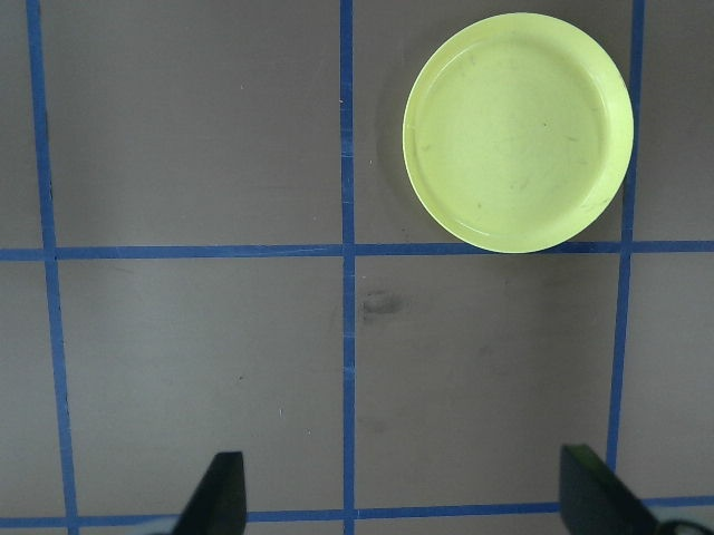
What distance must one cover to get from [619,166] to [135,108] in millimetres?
390

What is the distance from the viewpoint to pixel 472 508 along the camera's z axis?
46.7cm

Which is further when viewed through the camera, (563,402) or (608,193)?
(563,402)

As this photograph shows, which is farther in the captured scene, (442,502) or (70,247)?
(442,502)

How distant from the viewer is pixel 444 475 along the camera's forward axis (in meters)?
0.462

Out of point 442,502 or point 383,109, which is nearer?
point 383,109

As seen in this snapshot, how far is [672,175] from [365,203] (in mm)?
261

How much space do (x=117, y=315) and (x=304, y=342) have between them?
0.157 meters

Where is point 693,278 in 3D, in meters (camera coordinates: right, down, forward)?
(0.289, 0.010, 0.448)

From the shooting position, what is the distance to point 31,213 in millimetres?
416

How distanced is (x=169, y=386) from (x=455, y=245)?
0.891ft

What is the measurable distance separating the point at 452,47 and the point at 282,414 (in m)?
0.334

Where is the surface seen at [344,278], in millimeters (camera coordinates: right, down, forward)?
(-15, 10, 434)

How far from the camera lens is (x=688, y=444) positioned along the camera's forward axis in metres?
0.468

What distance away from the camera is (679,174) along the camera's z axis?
1.427 ft

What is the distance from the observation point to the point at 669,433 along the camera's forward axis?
0.466 meters

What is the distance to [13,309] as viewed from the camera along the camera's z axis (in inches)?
16.77

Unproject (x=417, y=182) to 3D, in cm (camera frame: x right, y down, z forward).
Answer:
(4.5, -6.8, 41.5)

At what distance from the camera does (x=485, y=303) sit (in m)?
0.443

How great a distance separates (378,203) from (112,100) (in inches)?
8.92

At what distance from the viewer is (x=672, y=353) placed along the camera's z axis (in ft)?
1.497
